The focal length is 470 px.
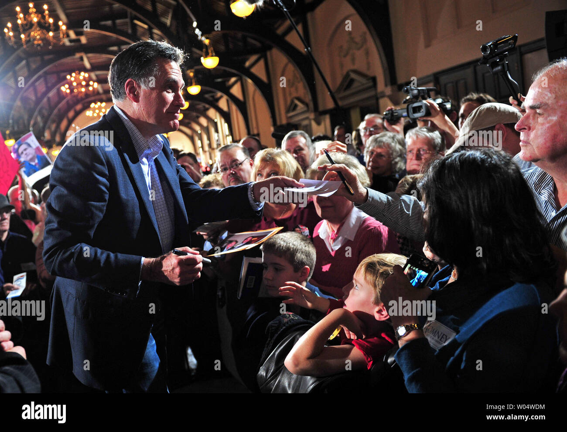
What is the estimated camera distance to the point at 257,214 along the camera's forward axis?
6.45 ft

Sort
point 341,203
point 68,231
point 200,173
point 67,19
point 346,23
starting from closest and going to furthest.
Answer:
1. point 68,231
2. point 341,203
3. point 200,173
4. point 346,23
5. point 67,19

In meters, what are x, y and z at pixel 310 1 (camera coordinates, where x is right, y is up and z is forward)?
(0.57, 4.45, 9.86)

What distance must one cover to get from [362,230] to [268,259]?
1.56 ft

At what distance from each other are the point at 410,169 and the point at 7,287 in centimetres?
263

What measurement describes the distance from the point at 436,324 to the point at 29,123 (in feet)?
64.9

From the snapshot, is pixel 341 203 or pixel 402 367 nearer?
pixel 402 367

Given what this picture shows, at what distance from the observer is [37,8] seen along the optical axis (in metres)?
12.4

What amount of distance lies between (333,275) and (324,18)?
340 inches

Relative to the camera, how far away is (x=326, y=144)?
12.2 ft

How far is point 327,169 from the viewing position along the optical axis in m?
1.84

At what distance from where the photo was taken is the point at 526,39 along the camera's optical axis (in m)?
5.13

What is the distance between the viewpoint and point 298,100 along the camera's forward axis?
38.8ft

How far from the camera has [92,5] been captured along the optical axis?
40.0ft

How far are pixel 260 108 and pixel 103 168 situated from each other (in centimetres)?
1451

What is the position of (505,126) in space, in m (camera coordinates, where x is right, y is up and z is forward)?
(1.02, 0.41, 2.17)

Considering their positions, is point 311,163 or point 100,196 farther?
point 311,163

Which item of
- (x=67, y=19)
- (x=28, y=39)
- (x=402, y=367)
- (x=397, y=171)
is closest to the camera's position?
(x=402, y=367)

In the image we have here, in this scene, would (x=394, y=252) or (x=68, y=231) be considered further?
(x=394, y=252)

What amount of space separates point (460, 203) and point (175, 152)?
6.12 metres

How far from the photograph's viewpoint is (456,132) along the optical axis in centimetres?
299

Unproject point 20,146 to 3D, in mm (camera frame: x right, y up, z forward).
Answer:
(-2566, 678, 4629)

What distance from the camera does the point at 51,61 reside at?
13602 mm
